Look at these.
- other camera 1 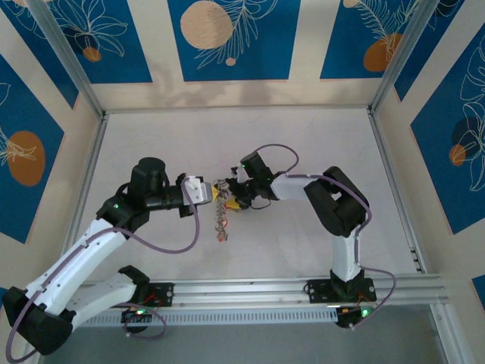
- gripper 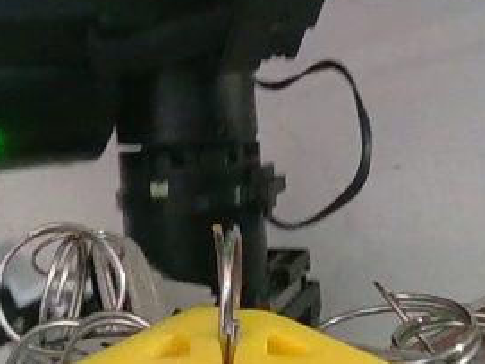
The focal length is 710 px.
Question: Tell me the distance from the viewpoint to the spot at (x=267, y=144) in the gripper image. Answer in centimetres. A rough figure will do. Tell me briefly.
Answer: 43 centimetres from the camera.

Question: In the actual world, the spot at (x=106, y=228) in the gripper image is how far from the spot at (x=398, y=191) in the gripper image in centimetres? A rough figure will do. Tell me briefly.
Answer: Estimated: 18 centimetres.

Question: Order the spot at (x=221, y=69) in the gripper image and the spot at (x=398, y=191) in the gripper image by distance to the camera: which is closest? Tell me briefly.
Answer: Should be the spot at (x=221, y=69) in the gripper image.

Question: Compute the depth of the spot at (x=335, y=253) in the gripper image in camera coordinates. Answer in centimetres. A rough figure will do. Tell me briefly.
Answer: Around 38 centimetres.

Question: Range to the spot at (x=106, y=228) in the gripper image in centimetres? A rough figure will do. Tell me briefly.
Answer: Roughly 44 centimetres from the viewpoint.

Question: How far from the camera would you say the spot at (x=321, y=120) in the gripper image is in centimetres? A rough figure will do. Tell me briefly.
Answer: 42 centimetres or so.

